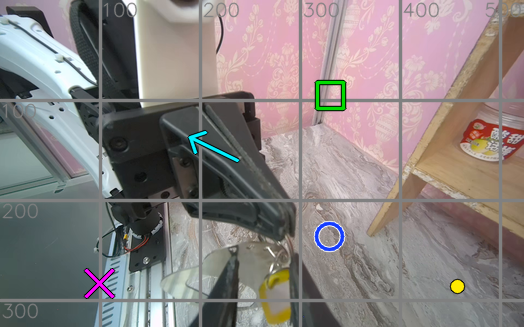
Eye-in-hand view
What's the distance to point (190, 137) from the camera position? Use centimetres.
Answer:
The camera is 9.0 cm from point (190, 137).
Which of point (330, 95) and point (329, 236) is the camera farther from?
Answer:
The farther one is point (330, 95).
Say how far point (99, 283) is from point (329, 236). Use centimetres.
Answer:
Around 51.1 cm.
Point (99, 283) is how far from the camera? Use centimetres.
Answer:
It's about 37.6 cm away.
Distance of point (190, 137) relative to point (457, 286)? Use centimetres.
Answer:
The distance is about 57.7 cm.
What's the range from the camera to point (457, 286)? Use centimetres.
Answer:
Maybe 37.5 cm.
